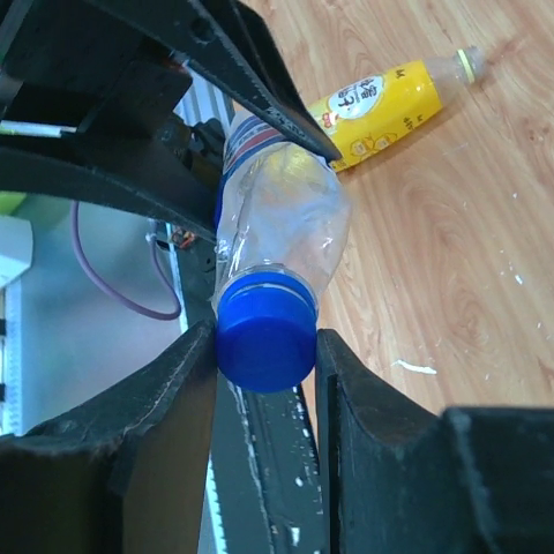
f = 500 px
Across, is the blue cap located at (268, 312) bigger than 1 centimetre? yes
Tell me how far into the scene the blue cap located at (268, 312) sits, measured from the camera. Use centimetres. The camera is 13.3 centimetres from the blue cap located at (268, 312).
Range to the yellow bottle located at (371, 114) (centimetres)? The camera is 44.1 centimetres from the yellow bottle located at (371, 114).
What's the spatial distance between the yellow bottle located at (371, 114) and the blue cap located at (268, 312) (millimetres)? The distance is about 354 millimetres.
